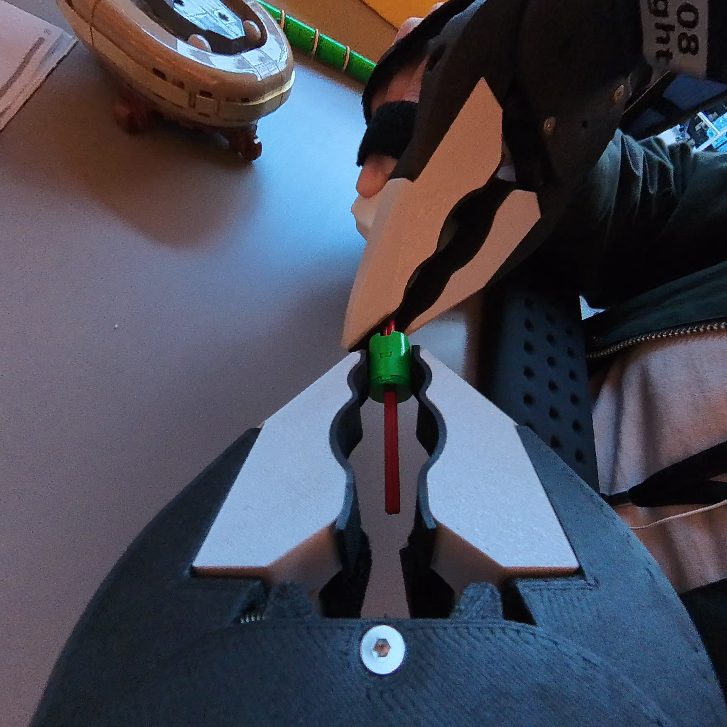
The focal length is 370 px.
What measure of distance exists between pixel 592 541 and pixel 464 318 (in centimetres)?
22.4

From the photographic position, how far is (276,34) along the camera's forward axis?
0.222 m

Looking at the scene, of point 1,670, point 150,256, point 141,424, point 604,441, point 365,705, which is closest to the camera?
point 365,705

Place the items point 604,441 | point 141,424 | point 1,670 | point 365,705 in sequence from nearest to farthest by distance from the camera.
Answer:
point 365,705
point 1,670
point 141,424
point 604,441

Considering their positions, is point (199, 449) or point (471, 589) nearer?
point (471, 589)

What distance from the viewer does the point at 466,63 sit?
12.4 cm

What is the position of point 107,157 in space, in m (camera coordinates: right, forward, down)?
(-0.125, 0.207, -0.101)

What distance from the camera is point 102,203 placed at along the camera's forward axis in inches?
7.65

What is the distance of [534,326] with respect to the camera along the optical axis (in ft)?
0.886

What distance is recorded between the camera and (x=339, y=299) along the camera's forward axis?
9.10 inches

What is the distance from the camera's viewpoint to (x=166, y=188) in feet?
0.700

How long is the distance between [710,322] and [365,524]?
25.0 cm

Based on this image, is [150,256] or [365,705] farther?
[150,256]

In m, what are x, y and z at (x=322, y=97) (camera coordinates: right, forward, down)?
(-0.029, 0.313, -0.205)

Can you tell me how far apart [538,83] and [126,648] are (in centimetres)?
18.7

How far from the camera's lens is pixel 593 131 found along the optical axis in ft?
0.512

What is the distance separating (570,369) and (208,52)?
28.1 centimetres

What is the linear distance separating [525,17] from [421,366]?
0.117 meters

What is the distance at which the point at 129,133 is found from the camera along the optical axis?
8.60 inches

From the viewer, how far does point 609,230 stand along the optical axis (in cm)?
29.8

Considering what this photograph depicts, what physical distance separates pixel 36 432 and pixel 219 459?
0.326ft

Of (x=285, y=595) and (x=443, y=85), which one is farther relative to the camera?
(x=443, y=85)

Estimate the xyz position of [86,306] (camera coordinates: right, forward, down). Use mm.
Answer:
(-114, 170, -22)
